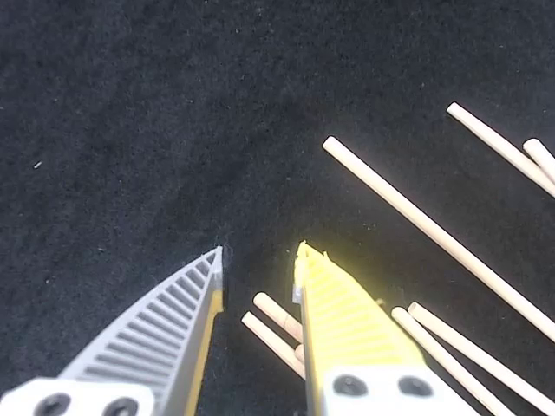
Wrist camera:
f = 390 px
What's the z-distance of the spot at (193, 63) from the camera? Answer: 16.2 cm
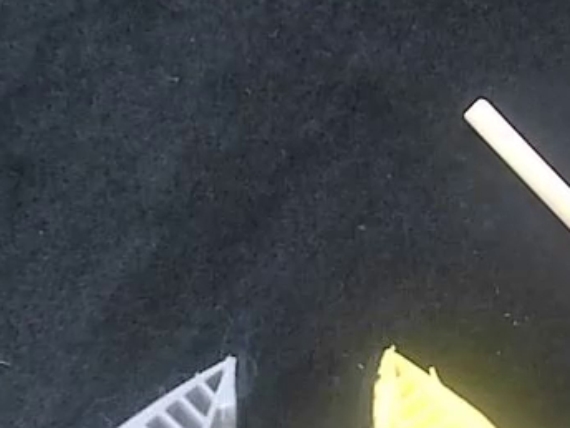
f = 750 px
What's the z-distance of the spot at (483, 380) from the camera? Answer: 15.2 cm
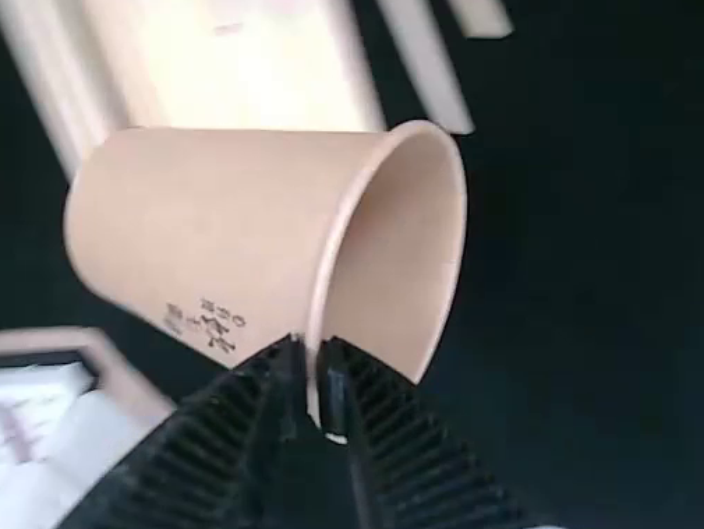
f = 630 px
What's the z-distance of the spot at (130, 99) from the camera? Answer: 20.7 cm
